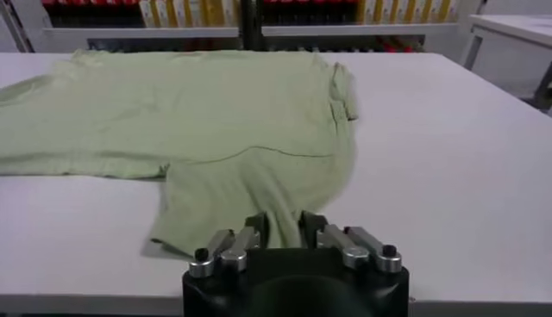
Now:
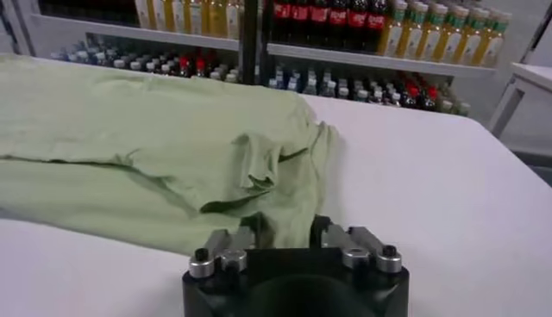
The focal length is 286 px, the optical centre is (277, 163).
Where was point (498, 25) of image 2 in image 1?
out of view
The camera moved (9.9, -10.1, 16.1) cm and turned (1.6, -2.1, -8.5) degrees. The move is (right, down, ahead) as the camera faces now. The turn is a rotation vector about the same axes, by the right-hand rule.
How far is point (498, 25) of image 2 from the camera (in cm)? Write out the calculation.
In image 1: out of view, so can't triangulate
Depth by eye ≈ 98.4 cm
